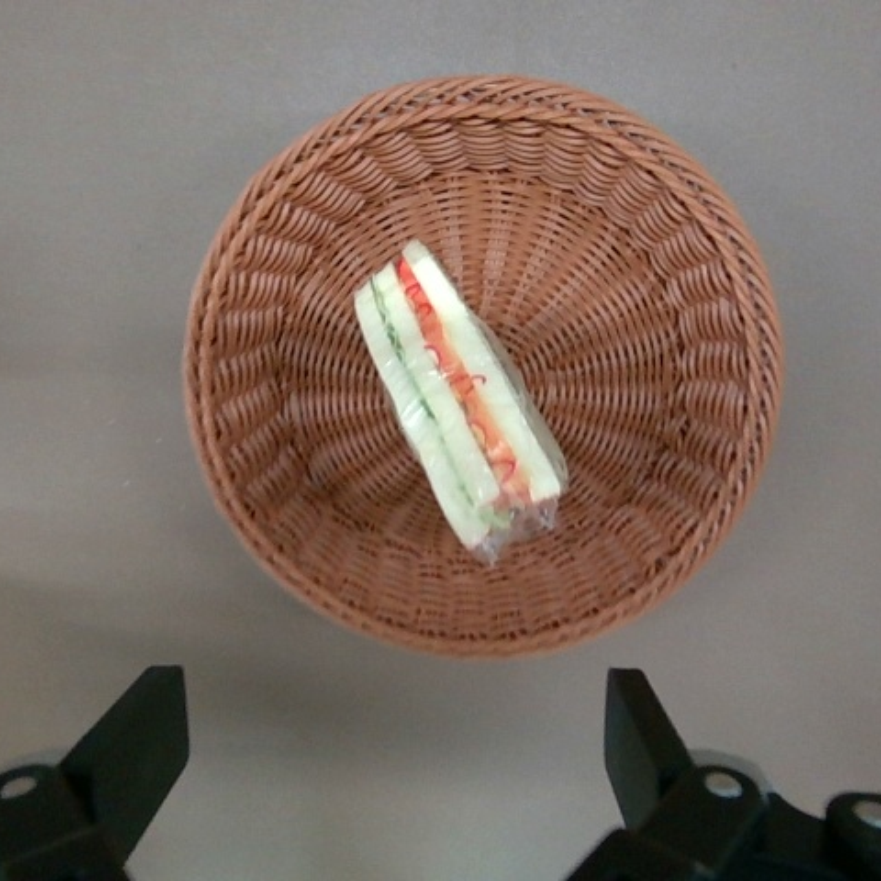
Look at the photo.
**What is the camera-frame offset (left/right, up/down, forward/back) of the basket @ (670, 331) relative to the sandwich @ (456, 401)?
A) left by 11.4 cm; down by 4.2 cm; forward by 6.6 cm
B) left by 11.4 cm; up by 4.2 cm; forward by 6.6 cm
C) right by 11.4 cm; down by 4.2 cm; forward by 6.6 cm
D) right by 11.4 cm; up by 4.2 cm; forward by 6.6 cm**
D

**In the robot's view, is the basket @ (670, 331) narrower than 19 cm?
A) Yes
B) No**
B

